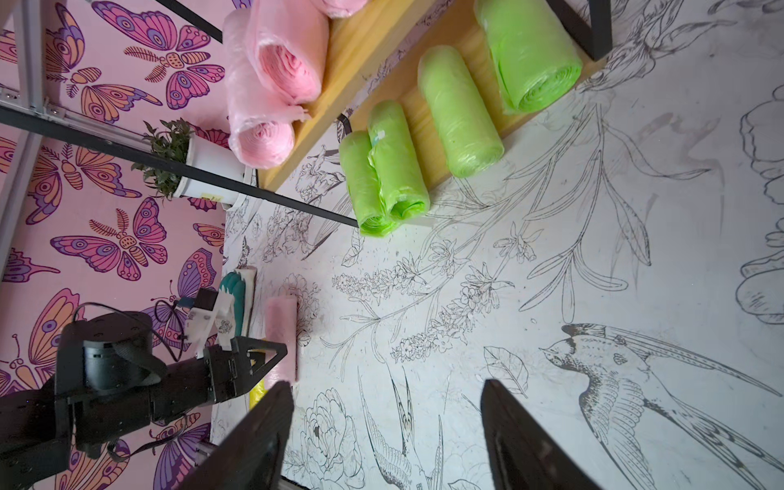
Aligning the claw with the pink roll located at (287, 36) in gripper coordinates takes 6 cm to the left and 12 cm up.
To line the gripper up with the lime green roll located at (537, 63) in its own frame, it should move 13 cm to the right and 11 cm up.
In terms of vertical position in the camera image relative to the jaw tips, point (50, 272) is further up.
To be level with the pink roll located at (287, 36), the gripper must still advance 14 cm.
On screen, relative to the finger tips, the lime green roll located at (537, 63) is higher.
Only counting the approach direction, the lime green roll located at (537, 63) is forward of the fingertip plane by 21 cm.
